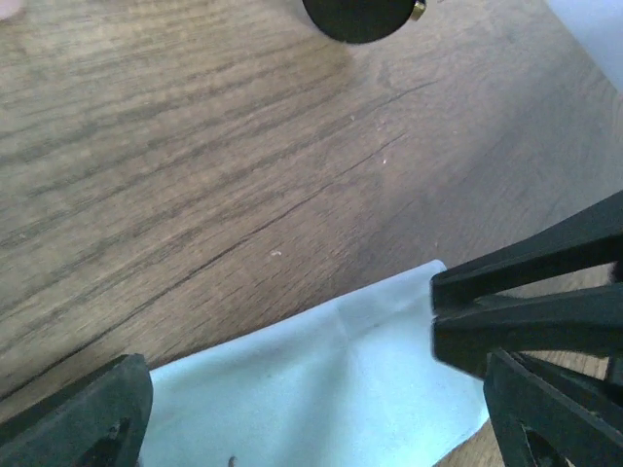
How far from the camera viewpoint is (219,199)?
0.141 metres

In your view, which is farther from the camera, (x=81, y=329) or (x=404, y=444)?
(x=404, y=444)

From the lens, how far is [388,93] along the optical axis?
0.219 meters

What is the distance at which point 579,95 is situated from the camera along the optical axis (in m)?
0.372

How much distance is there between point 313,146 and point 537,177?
0.589 feet

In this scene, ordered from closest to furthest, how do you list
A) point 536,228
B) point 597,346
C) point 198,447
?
point 597,346, point 198,447, point 536,228

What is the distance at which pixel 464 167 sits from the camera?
225mm

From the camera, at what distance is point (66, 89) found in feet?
0.426

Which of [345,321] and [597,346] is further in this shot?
[345,321]

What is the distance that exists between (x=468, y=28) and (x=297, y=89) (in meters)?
0.208

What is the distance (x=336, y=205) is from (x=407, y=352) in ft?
0.222

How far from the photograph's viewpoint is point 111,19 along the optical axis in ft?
0.491

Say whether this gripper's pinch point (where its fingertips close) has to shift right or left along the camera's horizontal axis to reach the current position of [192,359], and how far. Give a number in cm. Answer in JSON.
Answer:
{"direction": "left", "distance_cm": 3.8}

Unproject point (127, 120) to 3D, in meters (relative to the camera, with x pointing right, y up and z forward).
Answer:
(-0.068, 0.042, 0.136)

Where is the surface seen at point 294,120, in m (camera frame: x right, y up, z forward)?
(-0.010, 0.054, 0.175)

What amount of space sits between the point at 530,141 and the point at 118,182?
0.277m

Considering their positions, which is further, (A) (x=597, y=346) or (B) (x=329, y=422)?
(B) (x=329, y=422)

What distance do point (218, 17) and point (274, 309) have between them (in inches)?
5.51

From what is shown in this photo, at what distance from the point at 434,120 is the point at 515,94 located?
12.0cm

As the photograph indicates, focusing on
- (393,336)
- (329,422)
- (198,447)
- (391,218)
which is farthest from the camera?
(391,218)

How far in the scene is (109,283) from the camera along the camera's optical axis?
0.369 feet

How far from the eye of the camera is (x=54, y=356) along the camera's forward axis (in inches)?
3.92

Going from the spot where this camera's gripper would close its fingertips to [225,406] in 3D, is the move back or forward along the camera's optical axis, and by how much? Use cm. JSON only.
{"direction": "forward", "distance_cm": 1.9}

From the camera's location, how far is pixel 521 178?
0.252 m

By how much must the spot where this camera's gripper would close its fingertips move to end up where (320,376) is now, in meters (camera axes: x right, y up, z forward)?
(0.001, -0.013, 0.036)

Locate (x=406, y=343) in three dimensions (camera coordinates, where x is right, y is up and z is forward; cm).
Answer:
(3.7, -4.3, 15.4)

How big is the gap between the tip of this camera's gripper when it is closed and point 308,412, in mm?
37
